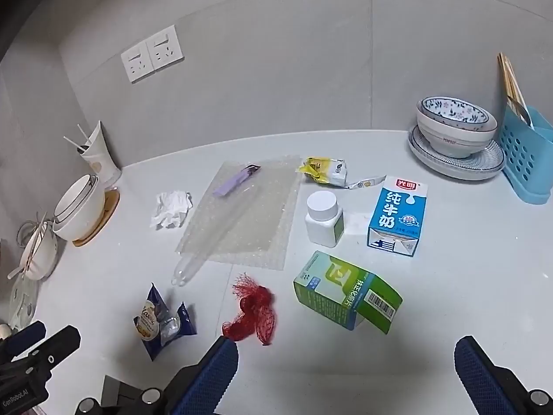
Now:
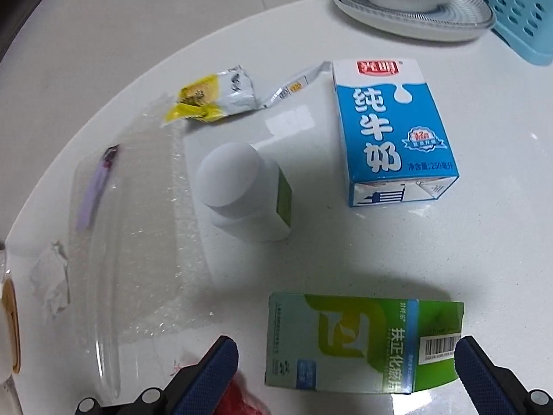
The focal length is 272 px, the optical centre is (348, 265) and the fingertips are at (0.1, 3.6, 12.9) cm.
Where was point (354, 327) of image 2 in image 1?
[343, 273]
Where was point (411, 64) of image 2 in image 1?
[423, 186]
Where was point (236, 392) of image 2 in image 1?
[268, 299]
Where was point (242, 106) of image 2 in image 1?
[337, 181]
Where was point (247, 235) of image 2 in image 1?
[315, 238]
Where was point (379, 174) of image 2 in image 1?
[381, 227]
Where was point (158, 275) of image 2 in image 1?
[257, 237]
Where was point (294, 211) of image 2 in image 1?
[341, 238]
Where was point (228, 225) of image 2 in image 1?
[310, 223]
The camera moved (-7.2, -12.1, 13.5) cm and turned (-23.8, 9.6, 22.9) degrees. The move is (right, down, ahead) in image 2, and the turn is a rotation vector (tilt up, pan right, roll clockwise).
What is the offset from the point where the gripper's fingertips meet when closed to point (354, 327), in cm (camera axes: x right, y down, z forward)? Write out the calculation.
Same point in image 1: (343, 273)
Lens distortion: small
Corrected for the turn = (343, 273) rotated by (23.8, -9.6, -22.9) degrees = (275, 168)
Shift in y = 168 - 327 = -159 px
Pixels from centre = 168 - 265 = -97 px
Depth = (focal length * move down - pixels from centre * move ahead) / shift = (272 * (-12.1) - (-97) * 13.5) / (-159) = (-3291.2 - (-1309.5)) / (-159) = -1981.7 / (-159) = 12.5 cm
Right of the camera = (x - centre x) * depth / focal length = (354 - 348) * 12.5 / 272 = 0.3 cm
Down from the camera = (y - centre y) * depth / focal length = (327 - 265) * 12.5 / 272 = 2.8 cm
Offset = (right, down, depth) - fingertips = (0.3, 2.8, 12.5) - (0.1, 3.6, 12.9) = (0.2, -0.8, -0.4) cm
Between the fingers? yes
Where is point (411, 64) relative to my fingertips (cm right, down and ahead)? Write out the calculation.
Same point in image 1: (423, 186)
Lens distortion: too large to triangulate
Depth ≈ 15.2 cm
Right of the camera ≈ 4.5 cm
Down from the camera ≈ -14.5 cm
Offset = (right, down, depth) - fingertips = (4.5, -14.5, 15.2) - (0.1, 3.6, 12.9) = (4.4, -18.1, 2.3) cm
Between the fingers? no
